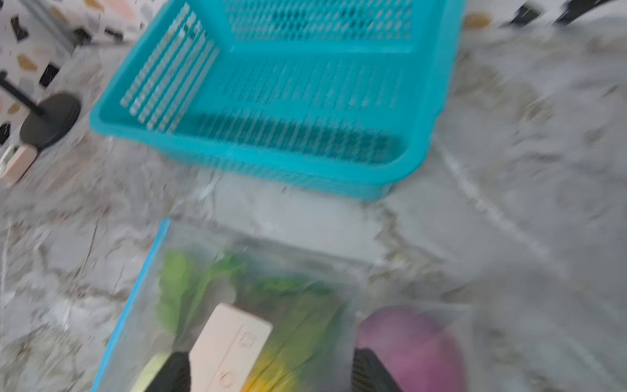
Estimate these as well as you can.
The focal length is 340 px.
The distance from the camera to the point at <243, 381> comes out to 8.9 inches.
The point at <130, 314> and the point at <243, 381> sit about 7.4 inches from each other.
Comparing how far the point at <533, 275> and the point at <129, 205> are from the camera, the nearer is the point at <533, 275>.
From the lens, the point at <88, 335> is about 13.6 inches away.
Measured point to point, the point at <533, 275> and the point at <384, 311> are 4.5 inches apart.
